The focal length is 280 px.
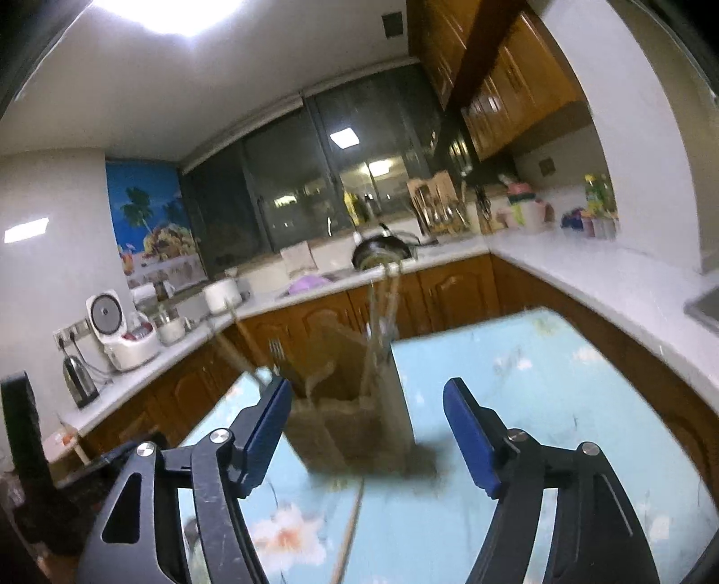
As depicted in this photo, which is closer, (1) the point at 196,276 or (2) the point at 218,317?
(2) the point at 218,317

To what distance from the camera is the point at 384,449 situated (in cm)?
26.5

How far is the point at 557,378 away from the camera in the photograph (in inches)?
12.62

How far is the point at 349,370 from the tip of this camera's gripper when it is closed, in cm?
19.0

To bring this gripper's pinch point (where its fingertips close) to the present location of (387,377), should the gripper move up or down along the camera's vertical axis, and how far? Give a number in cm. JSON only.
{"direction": "down", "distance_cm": 3.1}

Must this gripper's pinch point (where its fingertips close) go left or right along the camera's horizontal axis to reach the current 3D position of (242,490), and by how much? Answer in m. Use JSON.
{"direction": "left", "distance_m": 0.036}

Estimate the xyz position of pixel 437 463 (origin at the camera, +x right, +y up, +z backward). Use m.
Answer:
(0.083, -0.180, -0.275)

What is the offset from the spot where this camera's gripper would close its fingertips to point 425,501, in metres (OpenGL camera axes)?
(0.062, -0.163, -0.101)

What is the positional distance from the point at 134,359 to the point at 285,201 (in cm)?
155.9

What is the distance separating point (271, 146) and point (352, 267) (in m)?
1.240

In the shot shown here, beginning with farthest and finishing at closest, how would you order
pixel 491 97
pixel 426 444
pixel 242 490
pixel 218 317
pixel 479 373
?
pixel 218 317 → pixel 491 97 → pixel 479 373 → pixel 426 444 → pixel 242 490

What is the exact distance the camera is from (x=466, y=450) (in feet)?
0.276

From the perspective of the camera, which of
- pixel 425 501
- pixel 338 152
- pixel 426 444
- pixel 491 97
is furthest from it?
pixel 338 152

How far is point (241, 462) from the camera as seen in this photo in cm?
6.8

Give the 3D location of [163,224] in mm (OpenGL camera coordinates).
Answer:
(-1642, 681, -1748)

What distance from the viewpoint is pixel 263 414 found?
0.296ft

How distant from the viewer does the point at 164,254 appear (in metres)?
1.731

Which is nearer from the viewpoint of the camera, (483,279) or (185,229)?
(483,279)

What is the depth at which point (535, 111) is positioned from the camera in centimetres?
66.8

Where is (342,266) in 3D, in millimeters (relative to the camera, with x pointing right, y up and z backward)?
(-153, 287, -1879)

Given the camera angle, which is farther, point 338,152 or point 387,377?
point 338,152

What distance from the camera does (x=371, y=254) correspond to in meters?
1.389

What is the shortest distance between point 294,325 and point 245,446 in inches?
56.50

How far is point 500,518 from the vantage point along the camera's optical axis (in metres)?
0.045

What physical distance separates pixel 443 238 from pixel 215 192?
6.387 ft

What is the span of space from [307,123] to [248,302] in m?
1.451

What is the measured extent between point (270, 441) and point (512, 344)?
18.61 inches
